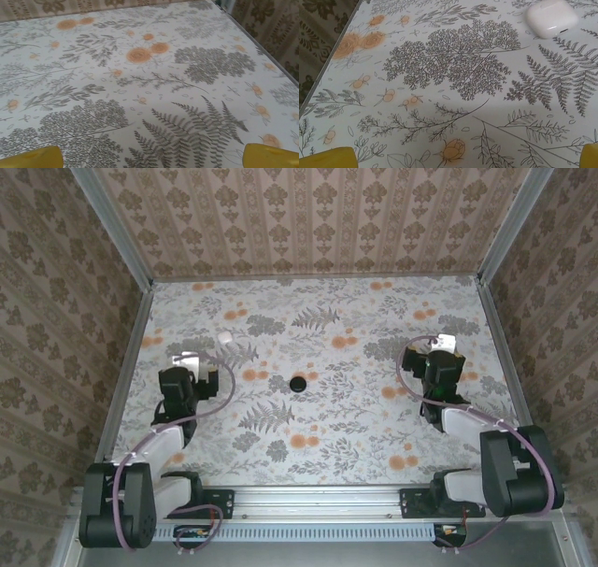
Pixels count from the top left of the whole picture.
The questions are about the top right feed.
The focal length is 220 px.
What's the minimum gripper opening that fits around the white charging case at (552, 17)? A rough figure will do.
I'd say 4 centimetres.
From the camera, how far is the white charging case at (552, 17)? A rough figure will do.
Approximately 22 centimetres.
